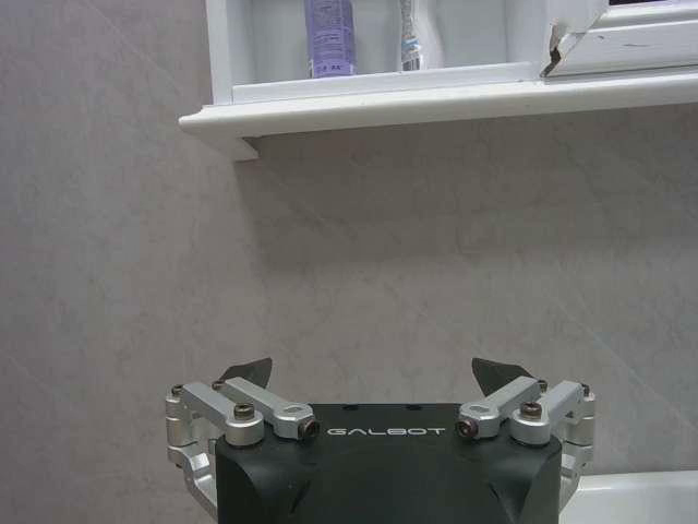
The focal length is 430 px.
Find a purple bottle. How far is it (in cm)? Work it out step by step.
Position in the image: (328, 16)
Edges: (308, 39), (353, 36)
Apparent span = sqrt((353 - 308)^2 + (39 - 36)^2) = 45 px
Physical span: about 4.2 cm
Distance = focal length * physical span / apparent span = 430 * 4.2 / 45 = 40.1 cm
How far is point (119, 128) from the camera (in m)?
0.480
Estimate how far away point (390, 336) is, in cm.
47.4
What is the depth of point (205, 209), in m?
0.478
